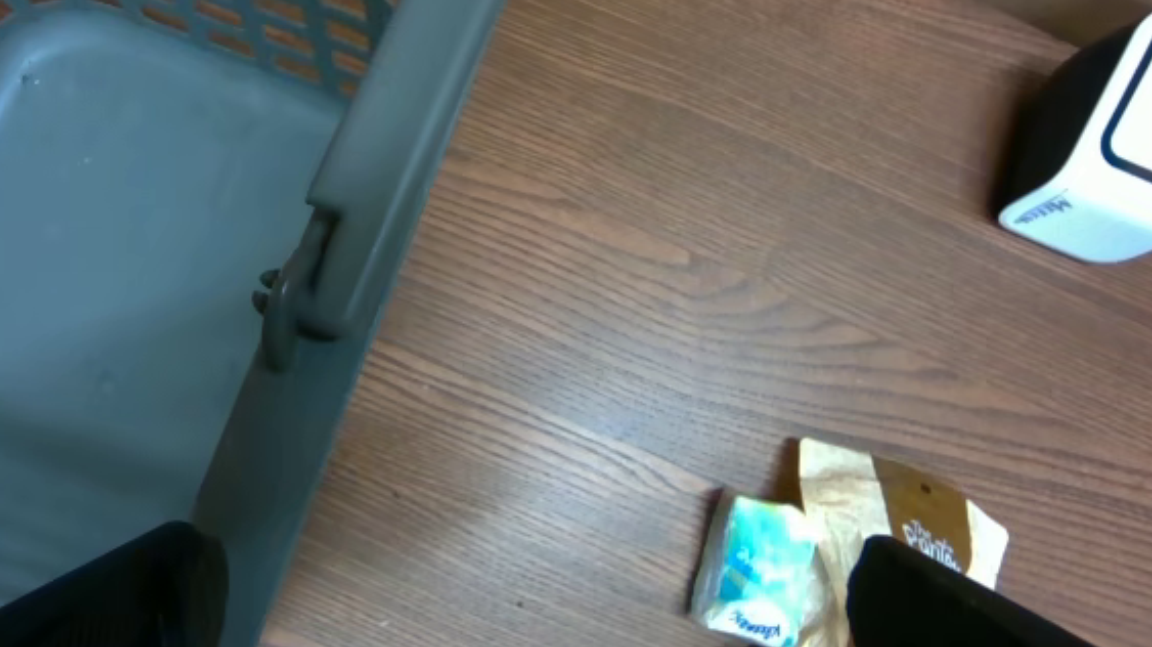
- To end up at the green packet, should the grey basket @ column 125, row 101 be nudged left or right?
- Right
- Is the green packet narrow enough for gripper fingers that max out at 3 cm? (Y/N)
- N
